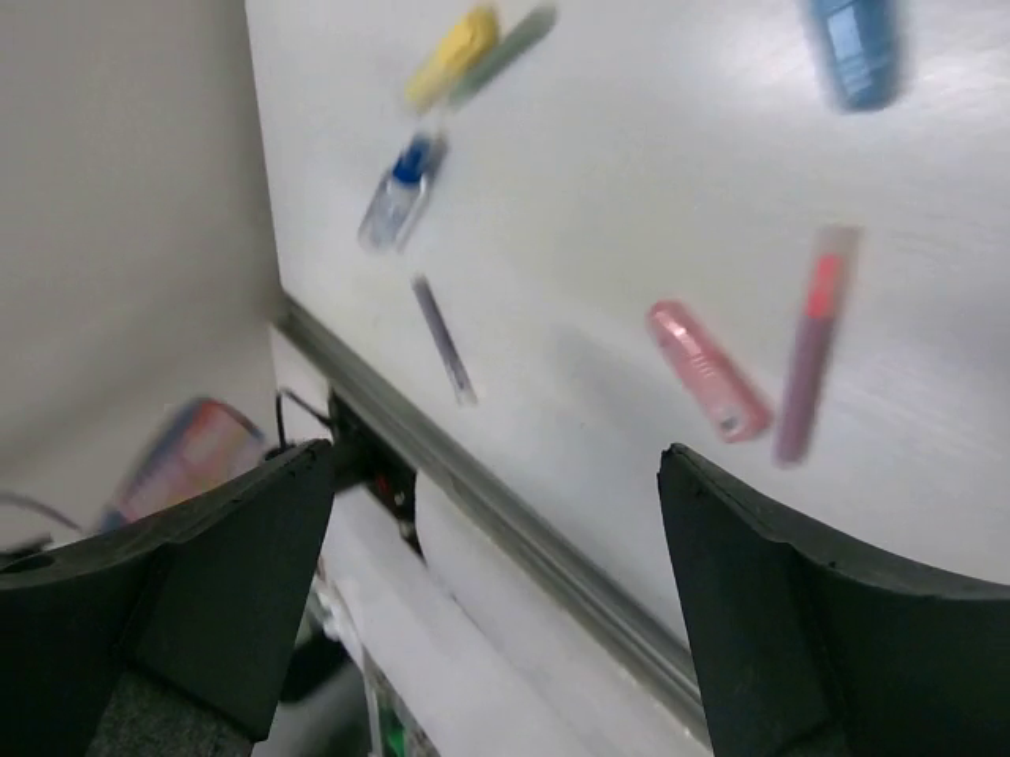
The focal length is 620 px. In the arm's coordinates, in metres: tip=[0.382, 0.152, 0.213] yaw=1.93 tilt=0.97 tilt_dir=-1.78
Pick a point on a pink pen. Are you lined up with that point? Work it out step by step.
Pink pen: at (734, 409)
Where the gripper would land, going straight down: (861, 306)
Error right in the picture ≈ -0.045 m
Error up in the picture ≈ -0.063 m
Picture right, in the arm's axes = (cos(yaw), sin(yaw)) = (cos(1.93), sin(1.93)) = (-0.352, 0.936)
Picture up, in the arm's axes = (-sin(yaw), cos(yaw)) = (-0.936, -0.352)
Move = error right · picture right + error up · picture up = -0.045 · (-0.352, 0.936) + (-0.063) · (-0.936, -0.352) = (0.075, -0.020) m
Goal = tip + move = (0.382, 0.152) + (0.075, -0.020) = (0.457, 0.132) m
Distance to move = √(0.075² + (-0.020)²) = 0.078 m
Lined up (within 0.02 m)? 0.078 ≥ 0.02, so no
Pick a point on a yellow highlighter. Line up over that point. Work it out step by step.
Yellow highlighter: at (471, 38)
Where the gripper would land, going straight down: (861, 306)
Error right in the picture ≈ -0.249 m
Error up in the picture ≈ 0.116 m
Picture right, in the arm's axes = (cos(yaw), sin(yaw)) = (cos(1.93), sin(1.93)) = (-0.352, 0.936)
Picture up, in the arm's axes = (-sin(yaw), cos(yaw)) = (-0.936, -0.352)
Move = error right · picture right + error up · picture up = -0.249 · (-0.352, 0.936) + 0.116 · (-0.936, -0.352) = (-0.021, -0.274) m
Goal = tip + move = (0.382, 0.152) + (-0.021, -0.274) = (0.361, -0.122) m
Distance to move = √((-0.021)² + (-0.274)²) = 0.275 m
Lined up to begin with (within 0.02 m)? 0.275 ≥ 0.02, so no
